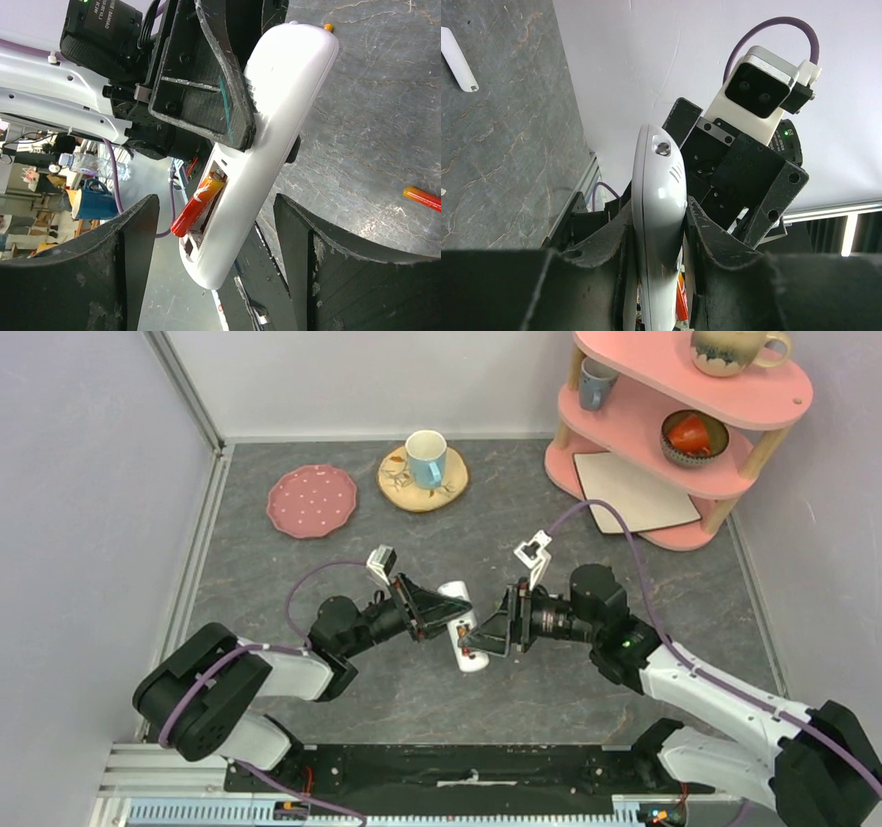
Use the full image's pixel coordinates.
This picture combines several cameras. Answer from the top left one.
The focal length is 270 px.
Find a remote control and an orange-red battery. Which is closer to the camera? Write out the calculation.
Remote control: at (282, 103), depth ≈ 11.1 cm
Orange-red battery: at (199, 200), depth ≈ 14.5 cm
Compare the depths: 11.1 < 14.5
Closer: remote control
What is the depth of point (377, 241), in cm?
25.0
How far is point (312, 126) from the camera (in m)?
0.34
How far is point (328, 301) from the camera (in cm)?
7.5
